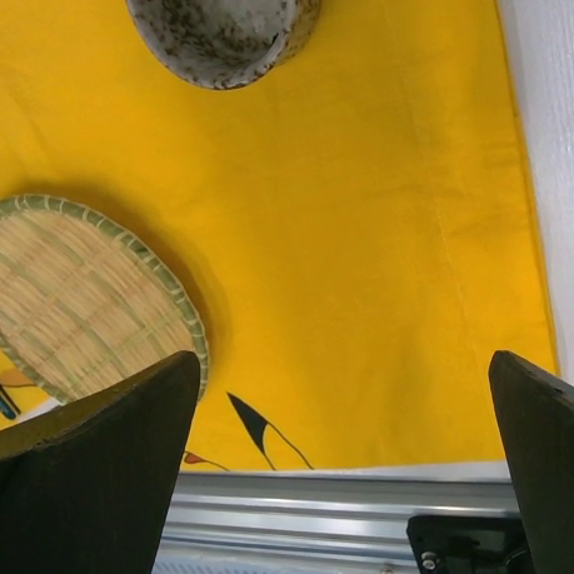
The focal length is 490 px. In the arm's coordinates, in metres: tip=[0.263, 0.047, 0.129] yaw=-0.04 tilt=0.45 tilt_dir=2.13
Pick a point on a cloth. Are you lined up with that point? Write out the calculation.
Cloth: pixel (337, 205)
Going straight down, the gripper lands at: (405, 224)
Error right in the image: about -0.035 m
Error up in the image: about 0.007 m
Image right, in the arm's axes = (cos(yaw), sin(yaw)) = (cos(-0.04), sin(-0.04)) = (0.999, -0.040)
Image up, in the arm's axes = (-sin(yaw), cos(yaw)) = (0.040, 0.999)
Move = error right * image right + error up * image up = -0.035 * (0.999, -0.040) + 0.007 * (0.040, 0.999) = (-0.035, 0.008) m
Target = tip + move = (0.263, 0.047) + (-0.035, 0.008) = (0.228, 0.055) m
Length of the move = sqrt((-0.035)^2 + 0.008^2) = 0.036 m
Lined up (within 0.02 m)? 0.036 >= 0.02, so no
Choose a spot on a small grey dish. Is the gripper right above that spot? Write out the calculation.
Small grey dish: pixel (220, 36)
Going straight down, the gripper lands at: (405, 224)
Error right in the image: about -0.088 m
Error up in the image: about 0.084 m
Image right, in the arm's axes = (cos(yaw), sin(yaw)) = (cos(-0.04), sin(-0.04)) = (0.999, -0.040)
Image up, in the arm's axes = (-sin(yaw), cos(yaw)) = (0.040, 0.999)
Move = error right * image right + error up * image up = -0.088 * (0.999, -0.040) + 0.084 * (0.040, 0.999) = (-0.085, 0.087) m
Target = tip + move = (0.263, 0.047) + (-0.085, 0.087) = (0.178, 0.134) m
Length of the move = sqrt((-0.085)^2 + 0.087^2) = 0.122 m
Lined up (within 0.02 m)? 0.122 >= 0.02, so no
